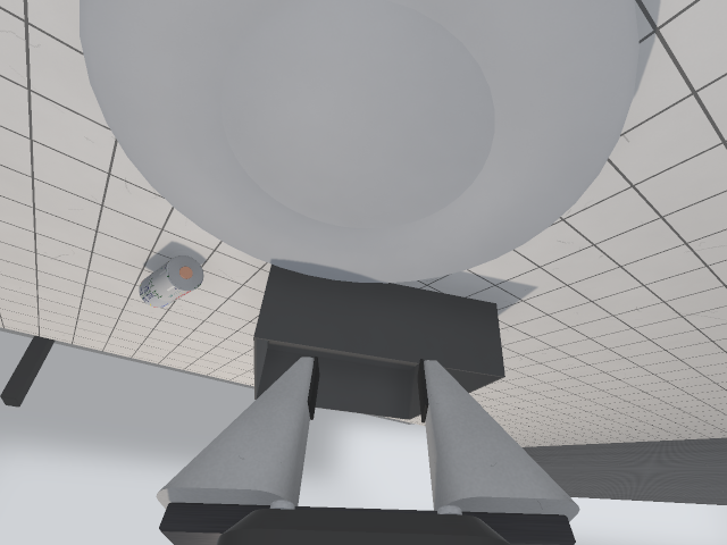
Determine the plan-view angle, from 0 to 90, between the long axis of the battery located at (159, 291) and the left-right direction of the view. 42°
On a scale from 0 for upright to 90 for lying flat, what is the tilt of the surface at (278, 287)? 0°
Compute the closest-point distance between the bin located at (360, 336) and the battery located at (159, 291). 5.8cm
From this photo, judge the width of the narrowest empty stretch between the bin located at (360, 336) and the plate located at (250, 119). 1.8cm
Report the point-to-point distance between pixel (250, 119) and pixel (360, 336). 18.7cm
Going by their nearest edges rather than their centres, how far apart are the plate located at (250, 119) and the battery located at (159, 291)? 7.4cm
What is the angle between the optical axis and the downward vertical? 59°
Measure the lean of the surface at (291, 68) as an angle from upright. 90°
